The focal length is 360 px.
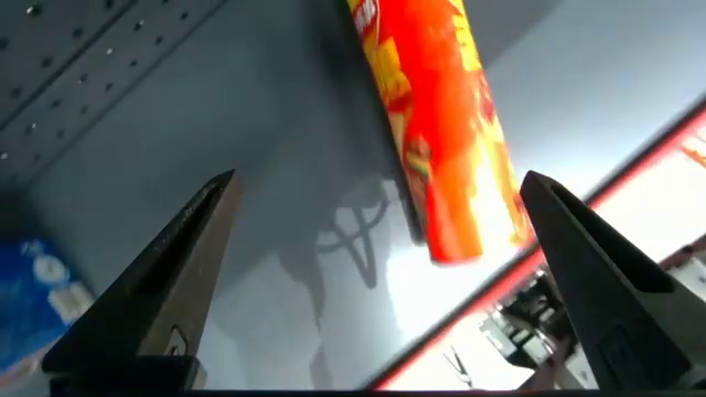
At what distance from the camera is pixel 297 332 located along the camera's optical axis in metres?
0.270

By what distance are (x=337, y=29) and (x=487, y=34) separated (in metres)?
0.103

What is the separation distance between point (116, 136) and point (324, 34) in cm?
16.3

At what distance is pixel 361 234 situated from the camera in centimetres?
26.5

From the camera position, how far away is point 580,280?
0.309 feet

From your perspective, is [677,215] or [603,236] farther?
[677,215]

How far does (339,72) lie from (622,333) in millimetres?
224

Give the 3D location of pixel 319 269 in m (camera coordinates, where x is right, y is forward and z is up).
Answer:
(-0.021, 0.267, -0.047)

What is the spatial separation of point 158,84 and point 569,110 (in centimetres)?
28.8

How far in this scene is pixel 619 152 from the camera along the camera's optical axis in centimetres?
25.7

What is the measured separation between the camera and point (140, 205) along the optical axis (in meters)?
0.265

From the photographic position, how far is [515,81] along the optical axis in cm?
25.2

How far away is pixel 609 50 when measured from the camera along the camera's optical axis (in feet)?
0.820

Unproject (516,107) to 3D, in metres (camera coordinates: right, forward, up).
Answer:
(0.118, 0.254, 0.068)

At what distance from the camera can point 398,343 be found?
27.3 centimetres

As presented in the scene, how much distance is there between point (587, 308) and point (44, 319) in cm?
30.0

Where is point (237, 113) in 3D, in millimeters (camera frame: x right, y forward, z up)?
(-78, 259, 65)

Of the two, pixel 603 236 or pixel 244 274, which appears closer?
pixel 603 236

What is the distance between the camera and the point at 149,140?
26.0 cm

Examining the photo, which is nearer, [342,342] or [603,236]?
[603,236]

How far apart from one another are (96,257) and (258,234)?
4.72 inches
